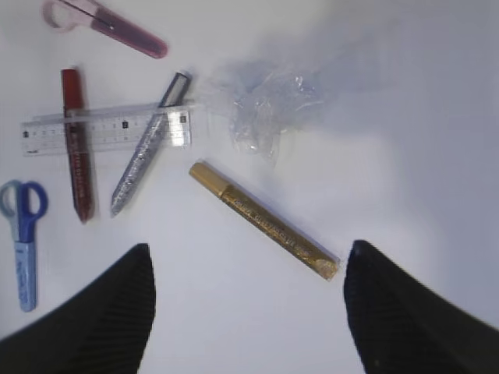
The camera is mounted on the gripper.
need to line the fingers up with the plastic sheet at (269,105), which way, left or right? Right, no doubt.
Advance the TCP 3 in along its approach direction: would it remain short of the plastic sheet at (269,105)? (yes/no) yes
